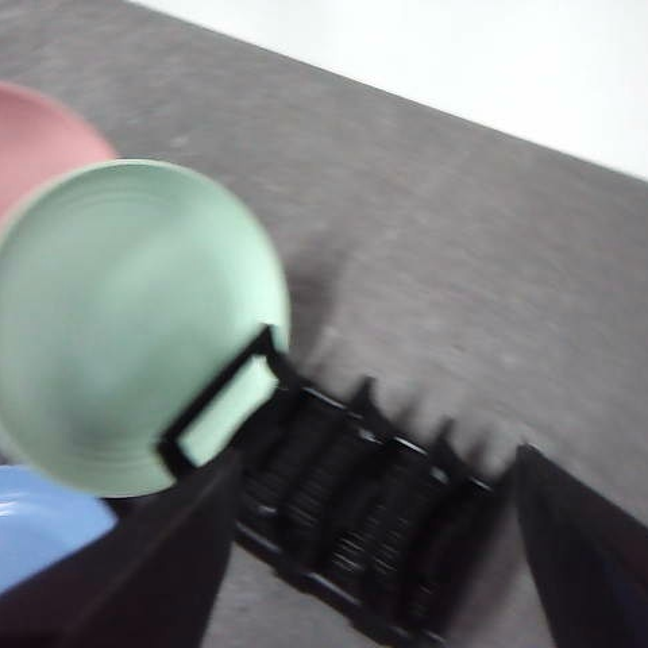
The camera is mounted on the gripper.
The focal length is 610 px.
[request] With pixel columns counted from the left edge, is the centre column minus the pink plate at pixel x=6, y=138's column negative or positive?
A: positive
B: negative
[reply] A
[request] Does the green plate at pixel x=131, y=276 come after or before the image centre in a right-to-left scan?
A: after
B: before
[reply] A
[request] If this photo were printed on thin paper and viewed from the printed side, on which side would the pink plate at pixel x=6, y=138 be: left or right?
A: left
B: right
[reply] A
